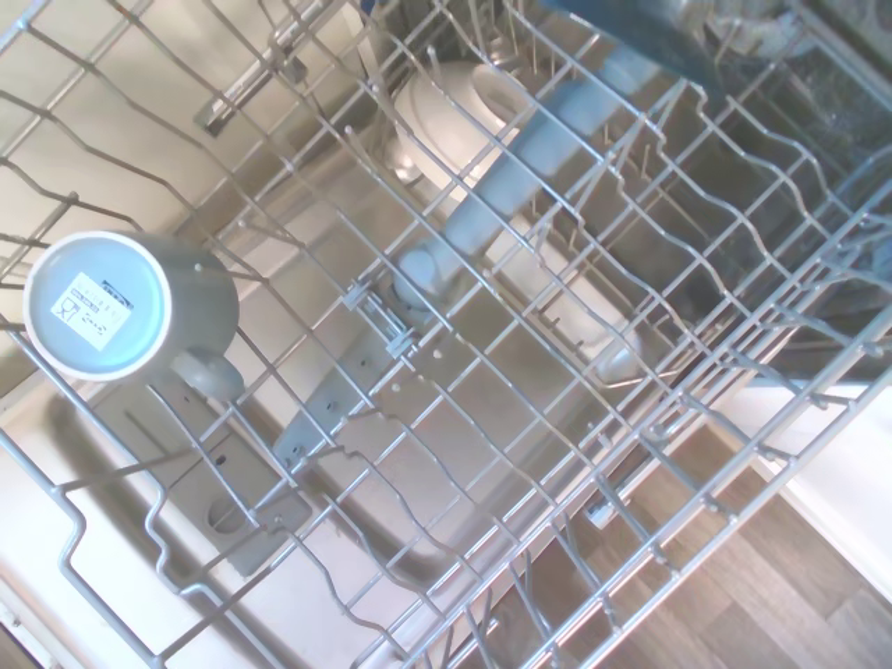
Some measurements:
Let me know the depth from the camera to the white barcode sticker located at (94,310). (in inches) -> Around 16.7 inches.
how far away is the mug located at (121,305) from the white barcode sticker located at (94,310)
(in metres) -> It comes to 0.015 metres.
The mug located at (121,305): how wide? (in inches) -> The mug located at (121,305): about 2.9 inches.
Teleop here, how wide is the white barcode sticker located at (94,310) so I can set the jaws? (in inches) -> That'd be about 1.4 inches.
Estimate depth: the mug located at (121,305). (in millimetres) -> It's roughly 422 millimetres from the lens.
